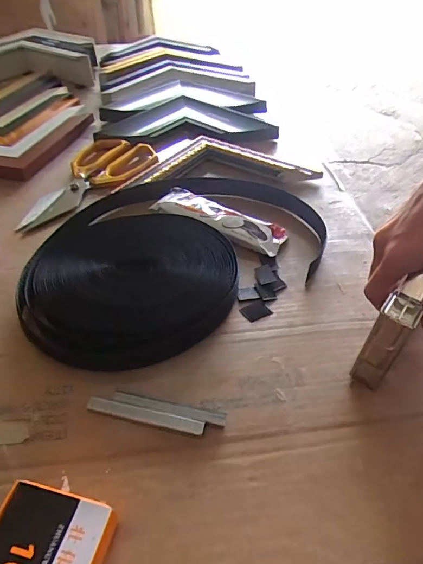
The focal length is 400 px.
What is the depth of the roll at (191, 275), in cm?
42.0
